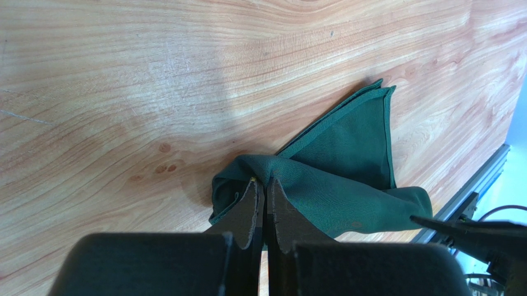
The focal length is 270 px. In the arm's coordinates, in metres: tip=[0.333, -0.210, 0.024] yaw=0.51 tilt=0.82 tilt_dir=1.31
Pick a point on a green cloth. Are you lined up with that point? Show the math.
Green cloth: at (332, 167)
Where the gripper would land if lowered vertically: (249, 174)
Offset right in the picture ≈ 0.076 m
Offset up in the picture ≈ -0.013 m (as if seen from straight overhead; perspective puts the point's pixel above the landing spot)
Picture right, in the arm's axes = (cos(yaw), sin(yaw)) = (cos(0.51), sin(0.51)) = (0.873, 0.488)
Picture up, in the arm's axes = (-sin(yaw), cos(yaw)) = (-0.488, 0.873)
Move = offset right · picture right + offset up · picture up = 0.076 · (0.873, 0.488) + (-0.013) · (-0.488, 0.873) = (0.073, 0.026) m
Goal = tip + move = (0.333, -0.210) + (0.073, 0.026) = (0.406, -0.184) m
Distance to move = √(0.073² + 0.026²) = 0.077 m
Lined up (within 0.02 m)? 0.077 ≥ 0.02, so no
